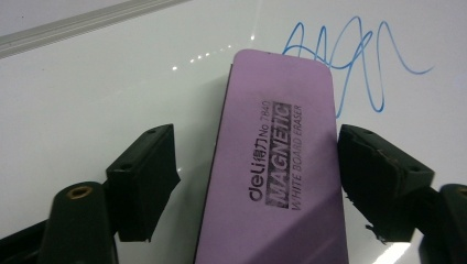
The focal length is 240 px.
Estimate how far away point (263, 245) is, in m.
0.08
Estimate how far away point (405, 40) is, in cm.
18.5
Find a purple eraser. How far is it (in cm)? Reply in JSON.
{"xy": [273, 218], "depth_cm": 7.8}
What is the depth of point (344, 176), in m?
0.09
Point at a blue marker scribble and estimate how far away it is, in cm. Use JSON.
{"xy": [299, 30], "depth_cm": 17.8}
